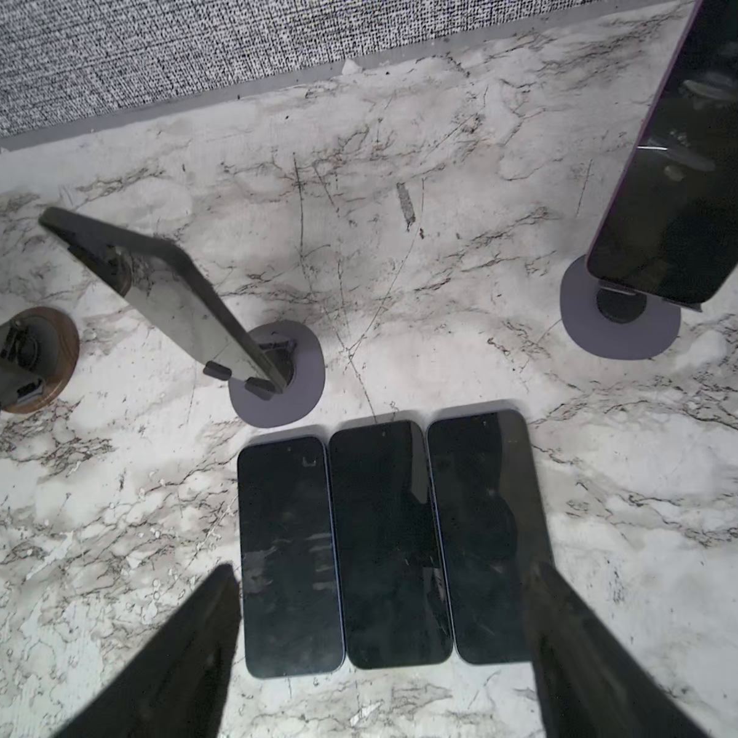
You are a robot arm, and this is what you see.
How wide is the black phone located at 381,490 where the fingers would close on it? 2.8 inches
